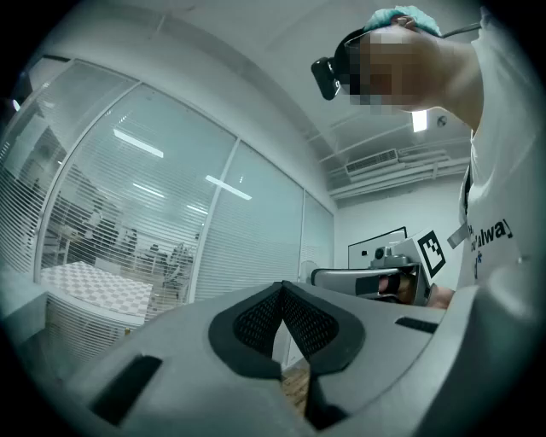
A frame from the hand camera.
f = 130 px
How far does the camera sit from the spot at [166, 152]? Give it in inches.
Depth: 24.8in.
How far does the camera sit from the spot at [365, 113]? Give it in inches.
Depth: 52.4in.
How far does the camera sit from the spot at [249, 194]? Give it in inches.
Depth: 43.1in.
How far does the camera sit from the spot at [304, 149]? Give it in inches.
Depth: 78.4in.
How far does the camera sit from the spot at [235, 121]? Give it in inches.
Depth: 41.9in.
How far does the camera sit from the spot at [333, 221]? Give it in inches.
Depth: 92.5in.
